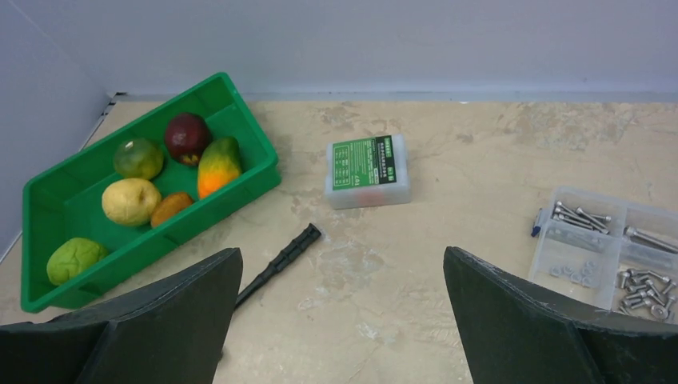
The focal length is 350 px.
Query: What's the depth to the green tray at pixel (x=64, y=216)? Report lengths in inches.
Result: Its depth is about 22.6 inches.
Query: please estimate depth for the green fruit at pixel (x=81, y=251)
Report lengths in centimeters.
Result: Approximately 45.6 centimeters.
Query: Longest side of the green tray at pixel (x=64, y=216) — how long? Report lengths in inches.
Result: close to 14.5 inches
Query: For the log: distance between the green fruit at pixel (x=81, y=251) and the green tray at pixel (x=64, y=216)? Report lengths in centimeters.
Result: Best guess: 17.2 centimeters.
